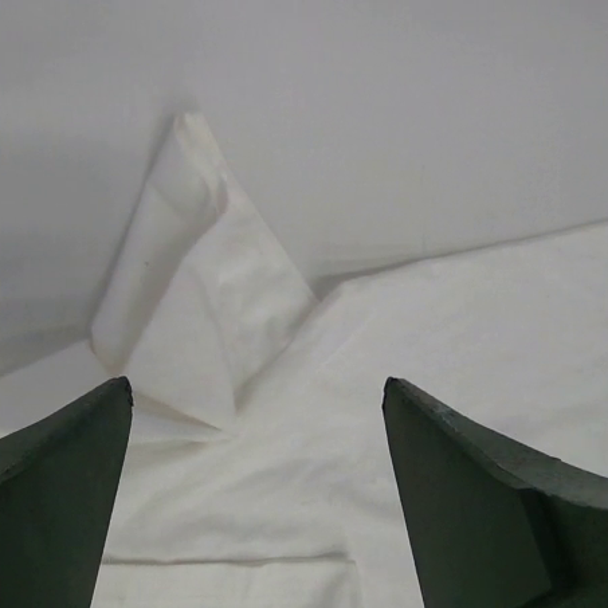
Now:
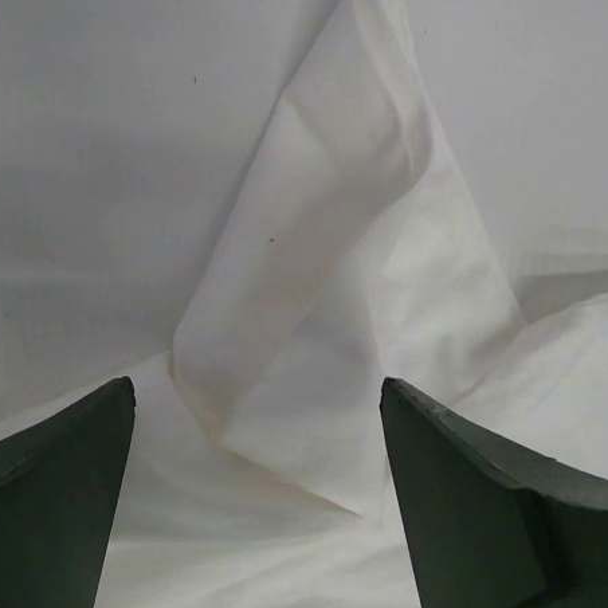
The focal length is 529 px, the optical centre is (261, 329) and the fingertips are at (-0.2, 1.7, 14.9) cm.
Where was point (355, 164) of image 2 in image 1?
[190, 216]
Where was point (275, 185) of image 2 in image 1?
[147, 232]
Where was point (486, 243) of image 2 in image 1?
[286, 258]
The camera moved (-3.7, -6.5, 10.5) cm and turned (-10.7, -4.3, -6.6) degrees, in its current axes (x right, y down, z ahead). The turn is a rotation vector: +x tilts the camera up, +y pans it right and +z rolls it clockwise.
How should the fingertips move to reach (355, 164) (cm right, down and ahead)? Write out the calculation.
In image 1: (190, 216)
Lens distortion: small
Without the rotation = (190, 216) rotated by (10.7, 4.3, 6.6) degrees = (247, 103)
Parallax in x = 247 − 355 = -108 px
Pixels from centre = 247 − 261 = -14 px
Depth = (focal length × move right − pixels from centre × move ahead) / parallax = (529 × (-3.7) − (-14) × 10.5) / (-108) = (-1957.3 − (-147)) / (-108) = -1810.3 / (-108) = 16.8 cm
Right of the camera = (x − centre x) × depth / focal length = (355 − 261) × 16.8 / 529 = 3.0 cm
Down from the camera = (y − centre y) × depth / focal length = (164 − 329) × 16.8 / 529 = -5.2 cm
Offset = (right, down, depth) − fingertips = (3.0, -5.2, 16.8) − (-0.2, 1.7, 14.9) = (3.2, -6.9, 1.9) cm
Between the fingers? no
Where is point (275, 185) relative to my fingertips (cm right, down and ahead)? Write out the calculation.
In image 1: (147, 232)
Lens distortion: small
Without the rotation = (147, 232) rotated by (10.7, 4.3, 6.6) degrees = (201, 116)
Parallax in x = 201 − 275 = -74 px
Pixels from centre = 201 − 261 = -60 px
Depth = (focal length × move right − pixels from centre × move ahead) / parallax = (529 × (-3.7) − (-60) × 10.5) / (-74) = (-1957.3 − (-630)) / (-74) = -1327.3 / (-74) = 17.9 cm
Right of the camera = (x − centre x) × depth / focal length = (275 − 261) × 17.9 / 529 = 0.5 cm
Down from the camera = (y − centre y) × depth / focal length = (185 − 329) × 17.9 / 529 = -4.9 cm
Offset = (right, down, depth) − fingertips = (0.5, -4.9, 17.9) − (-0.2, 1.7, 14.9) = (0.7, -6.6, 3.0) cm
Between the fingers? no
